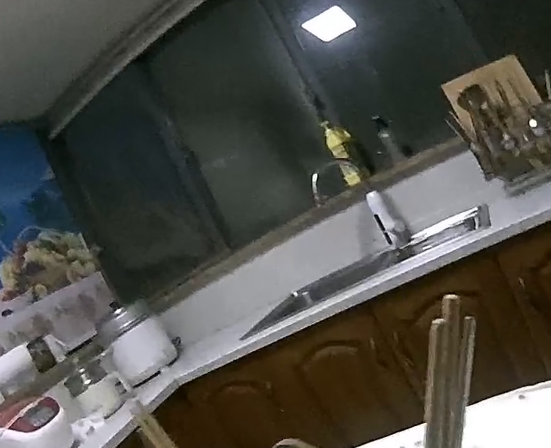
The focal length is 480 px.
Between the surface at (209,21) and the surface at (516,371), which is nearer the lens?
I'd say the surface at (516,371).
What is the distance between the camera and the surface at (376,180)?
Maybe 5.8 ft.
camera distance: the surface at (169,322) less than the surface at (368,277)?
no
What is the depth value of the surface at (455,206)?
Maybe 5.4 ft.
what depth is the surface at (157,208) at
It's roughly 7.6 ft from the lens.
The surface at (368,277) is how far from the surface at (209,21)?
approx 4.7 ft
